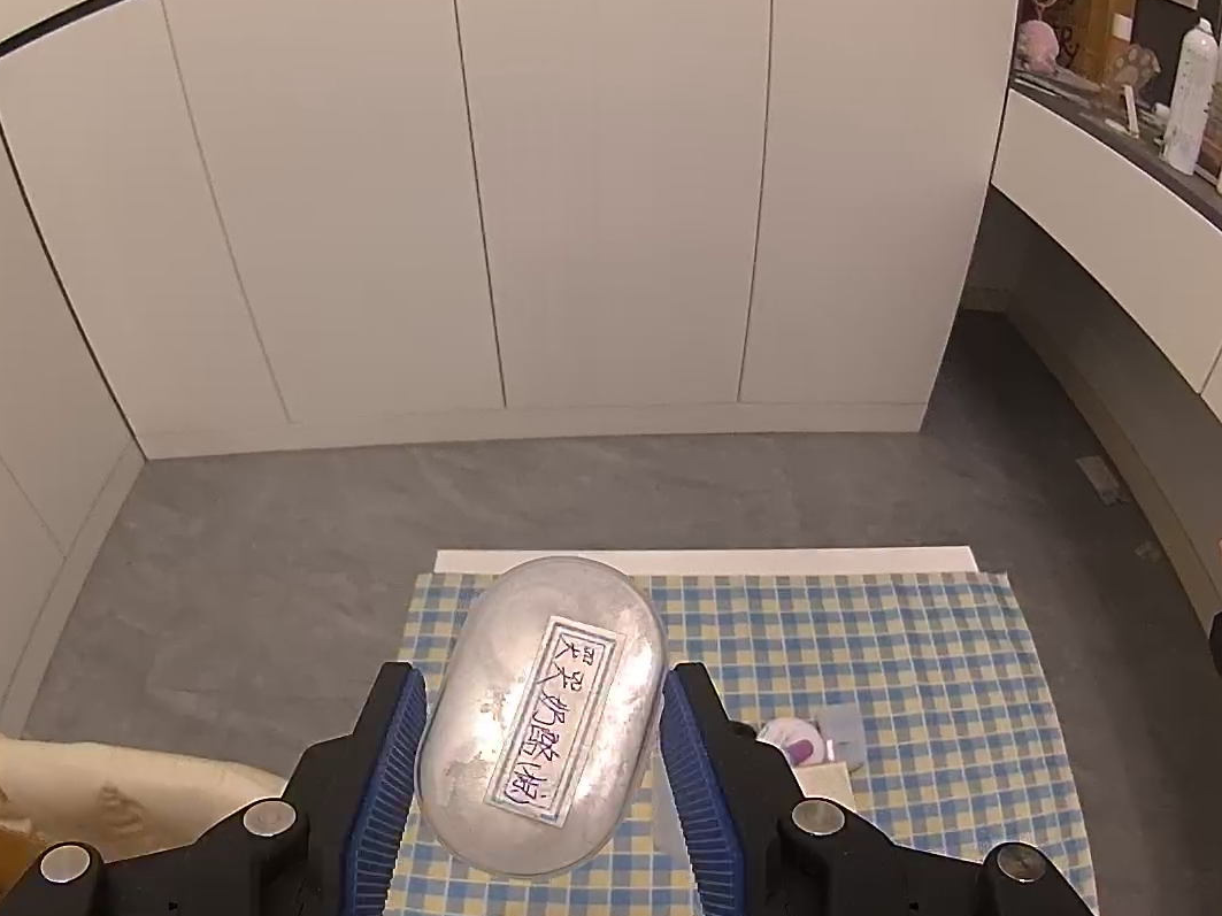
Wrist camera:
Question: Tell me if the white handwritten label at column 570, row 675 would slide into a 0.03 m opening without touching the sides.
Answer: yes

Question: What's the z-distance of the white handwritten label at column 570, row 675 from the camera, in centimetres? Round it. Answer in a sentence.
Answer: In this image, the depth of the white handwritten label at column 570, row 675 is roughly 12 cm.

